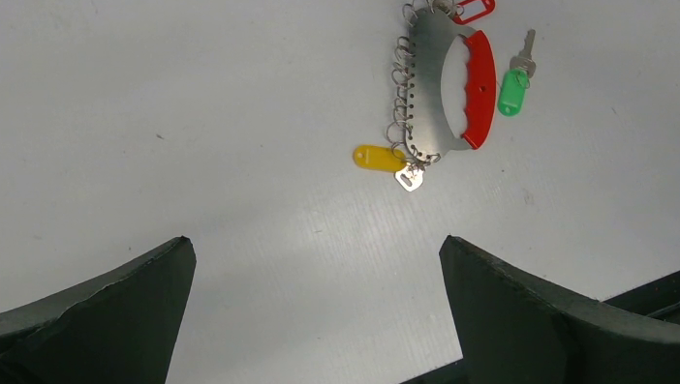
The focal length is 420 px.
Give the depth of point (x=51, y=29) relative to the camera. Answer in a sentence. Point (x=51, y=29) has a depth from the camera of 37.6 cm.
What's the range from the camera to point (x=329, y=279)? Answer in a sentence. From where the picture was taken, point (x=329, y=279) is about 37.5 cm away.
Please compute the straight-line distance between point (x=394, y=153) and point (x=468, y=297). Answer in a sentence. The direct distance between point (x=394, y=153) and point (x=468, y=297) works out to 27.7 cm.
If you measured straight from point (x=51, y=29) to point (x=9, y=230) with a ruler, what would you get? Tell me briefly. Straight-line distance, point (x=51, y=29) to point (x=9, y=230): 18.8 cm.
What's the 3D distance point (x=307, y=209) to point (x=14, y=246)? Answer in a sentence. Between point (x=307, y=209) and point (x=14, y=246), the distance is 25.6 cm.
How far back from the lens is point (x=14, y=246)? Answer in a sentence. From where the picture was taken, point (x=14, y=246) is about 34.8 cm away.
Which of point (x=468, y=297) and point (x=9, y=230) is at the front, depth-wise? Answer in a sentence. Point (x=468, y=297) and point (x=9, y=230) differ in depth, and the closer of them is point (x=468, y=297).
Determine whether point (x=394, y=153) is located at a distance greater than 94 cm from the camera. Answer yes or no. no
